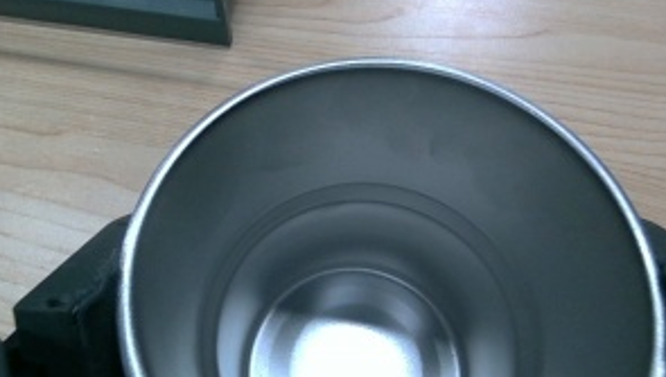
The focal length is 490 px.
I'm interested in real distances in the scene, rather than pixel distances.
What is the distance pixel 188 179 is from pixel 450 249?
56mm

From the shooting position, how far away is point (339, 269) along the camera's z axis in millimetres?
119

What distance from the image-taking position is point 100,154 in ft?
0.599

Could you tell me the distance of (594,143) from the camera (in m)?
0.189

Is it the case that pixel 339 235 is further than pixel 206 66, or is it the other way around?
pixel 206 66

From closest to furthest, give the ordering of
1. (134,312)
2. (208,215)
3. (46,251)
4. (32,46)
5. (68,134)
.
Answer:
1. (134,312)
2. (208,215)
3. (46,251)
4. (68,134)
5. (32,46)

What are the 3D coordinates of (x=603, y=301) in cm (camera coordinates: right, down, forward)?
(4.2, 1.8, 7.6)

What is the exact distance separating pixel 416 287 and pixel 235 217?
0.160 feet

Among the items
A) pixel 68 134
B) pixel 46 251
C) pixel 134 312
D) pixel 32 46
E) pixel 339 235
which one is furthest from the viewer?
pixel 32 46

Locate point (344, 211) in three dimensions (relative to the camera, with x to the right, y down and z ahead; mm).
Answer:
(2, 5, 105)

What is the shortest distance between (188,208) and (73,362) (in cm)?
2.8

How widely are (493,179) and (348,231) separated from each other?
0.113 ft

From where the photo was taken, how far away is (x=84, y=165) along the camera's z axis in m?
0.180

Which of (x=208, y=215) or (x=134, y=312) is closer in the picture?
(x=134, y=312)

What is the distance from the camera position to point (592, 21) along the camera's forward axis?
22.4 centimetres

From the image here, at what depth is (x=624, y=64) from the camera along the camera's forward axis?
21.0cm

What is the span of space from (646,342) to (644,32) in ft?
0.668

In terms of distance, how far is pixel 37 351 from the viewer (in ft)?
0.210

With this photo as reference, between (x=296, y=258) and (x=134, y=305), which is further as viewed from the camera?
(x=296, y=258)

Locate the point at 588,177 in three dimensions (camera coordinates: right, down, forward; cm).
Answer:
(4.1, -0.2, 7.8)

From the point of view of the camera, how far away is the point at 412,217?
10.4 cm

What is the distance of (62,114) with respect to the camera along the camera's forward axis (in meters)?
0.192
